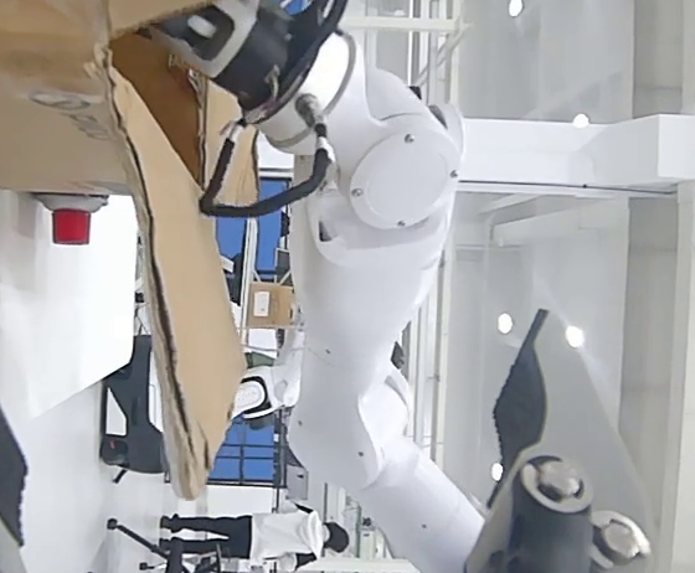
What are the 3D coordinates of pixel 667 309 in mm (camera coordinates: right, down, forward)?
(2785, 206, 5675)

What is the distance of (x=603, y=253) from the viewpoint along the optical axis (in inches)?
241.19

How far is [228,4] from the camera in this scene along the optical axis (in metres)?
0.293

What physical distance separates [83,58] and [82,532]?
3057 millimetres

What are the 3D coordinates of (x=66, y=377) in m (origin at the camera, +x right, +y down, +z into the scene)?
(-0.297, 0.098, 0.593)

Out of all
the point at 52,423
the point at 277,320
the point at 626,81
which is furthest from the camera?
the point at 626,81

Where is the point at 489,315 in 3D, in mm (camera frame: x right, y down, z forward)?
(1520, 319, 6779)

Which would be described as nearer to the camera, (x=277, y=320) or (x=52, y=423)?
(x=52, y=423)

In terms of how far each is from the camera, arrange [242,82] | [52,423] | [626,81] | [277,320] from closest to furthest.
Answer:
1. [242,82]
2. [52,423]
3. [277,320]
4. [626,81]

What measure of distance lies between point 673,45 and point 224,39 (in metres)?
6.239

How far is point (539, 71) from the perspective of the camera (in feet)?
20.940

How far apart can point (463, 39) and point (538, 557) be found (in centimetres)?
710.6

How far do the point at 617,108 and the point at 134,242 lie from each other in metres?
5.723

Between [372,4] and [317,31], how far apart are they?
6.713m

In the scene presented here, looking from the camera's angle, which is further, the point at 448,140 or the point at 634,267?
the point at 634,267

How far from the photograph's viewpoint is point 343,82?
1.127ft

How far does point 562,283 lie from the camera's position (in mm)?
6475

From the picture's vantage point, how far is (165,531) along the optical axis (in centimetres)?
387.1

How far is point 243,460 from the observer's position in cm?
409.3

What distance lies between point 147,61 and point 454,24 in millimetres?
6554

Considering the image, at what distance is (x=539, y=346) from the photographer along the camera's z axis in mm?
113

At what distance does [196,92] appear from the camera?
0.383 meters
